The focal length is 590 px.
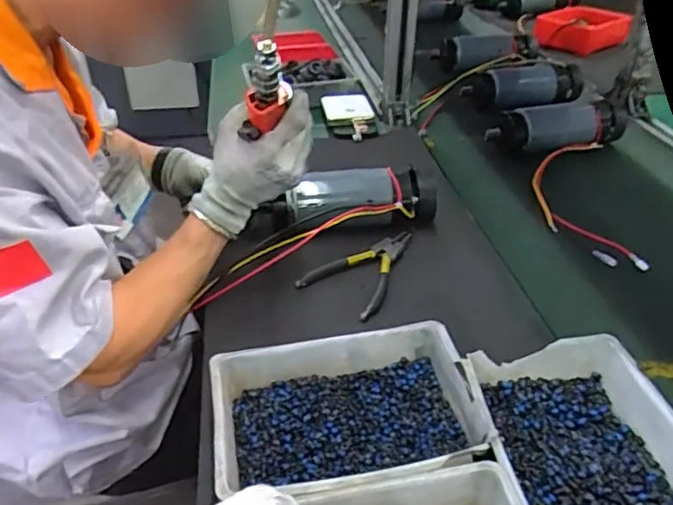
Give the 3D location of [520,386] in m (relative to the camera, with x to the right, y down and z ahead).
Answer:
(0.163, 0.118, 0.524)

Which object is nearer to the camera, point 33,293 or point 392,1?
point 33,293

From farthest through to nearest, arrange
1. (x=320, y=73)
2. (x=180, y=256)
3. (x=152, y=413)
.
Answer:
(x=320, y=73)
(x=152, y=413)
(x=180, y=256)

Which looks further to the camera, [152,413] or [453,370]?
[152,413]

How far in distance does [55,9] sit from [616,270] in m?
0.677

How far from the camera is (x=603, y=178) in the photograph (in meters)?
1.000

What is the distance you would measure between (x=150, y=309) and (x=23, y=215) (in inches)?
5.60

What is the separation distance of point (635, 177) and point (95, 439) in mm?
906

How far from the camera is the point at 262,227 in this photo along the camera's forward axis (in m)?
0.759

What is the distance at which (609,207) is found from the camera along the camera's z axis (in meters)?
0.998

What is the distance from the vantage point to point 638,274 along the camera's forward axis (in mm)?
723

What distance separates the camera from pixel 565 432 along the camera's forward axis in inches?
19.41

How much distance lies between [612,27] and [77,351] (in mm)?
1415

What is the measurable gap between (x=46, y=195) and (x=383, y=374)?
1.082 feet

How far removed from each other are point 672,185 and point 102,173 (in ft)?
2.920

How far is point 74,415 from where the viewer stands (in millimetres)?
621

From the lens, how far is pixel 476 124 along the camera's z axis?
3.598 feet

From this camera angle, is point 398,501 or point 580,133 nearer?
point 398,501

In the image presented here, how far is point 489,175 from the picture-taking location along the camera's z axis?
3.077 ft

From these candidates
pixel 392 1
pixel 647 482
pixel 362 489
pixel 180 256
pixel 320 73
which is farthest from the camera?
pixel 320 73

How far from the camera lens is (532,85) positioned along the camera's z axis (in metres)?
1.113

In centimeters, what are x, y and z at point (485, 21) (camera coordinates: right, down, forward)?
(44.7, -69.2, 178.3)

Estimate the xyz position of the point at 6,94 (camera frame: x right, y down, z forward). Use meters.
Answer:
(-0.279, -0.134, 0.502)
